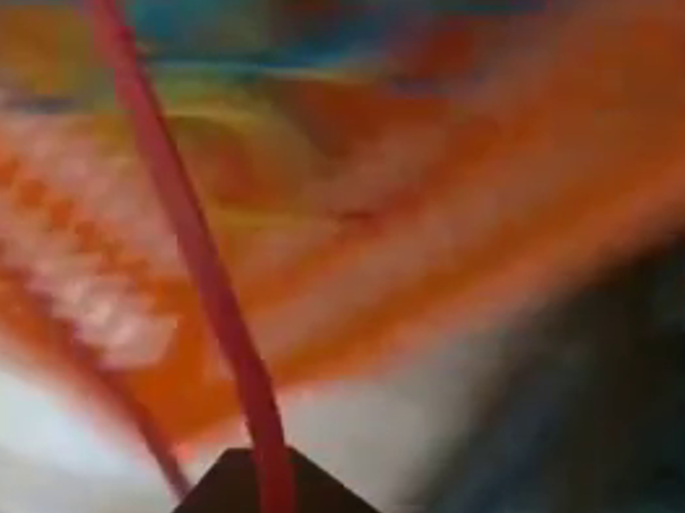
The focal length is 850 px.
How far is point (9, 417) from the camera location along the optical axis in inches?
10.58

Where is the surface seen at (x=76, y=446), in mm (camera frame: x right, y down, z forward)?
(-89, 64, 274)

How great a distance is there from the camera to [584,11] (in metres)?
0.156

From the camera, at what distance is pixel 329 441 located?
251mm

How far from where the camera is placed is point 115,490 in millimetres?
287

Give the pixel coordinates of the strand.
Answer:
(259,412)

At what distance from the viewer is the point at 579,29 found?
158 mm

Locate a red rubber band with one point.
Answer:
(154, 170)

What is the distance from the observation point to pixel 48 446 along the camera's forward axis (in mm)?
277

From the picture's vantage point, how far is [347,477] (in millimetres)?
260

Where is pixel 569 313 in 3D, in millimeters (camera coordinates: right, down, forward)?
(50, 14, 206)

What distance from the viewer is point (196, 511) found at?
0.082 m
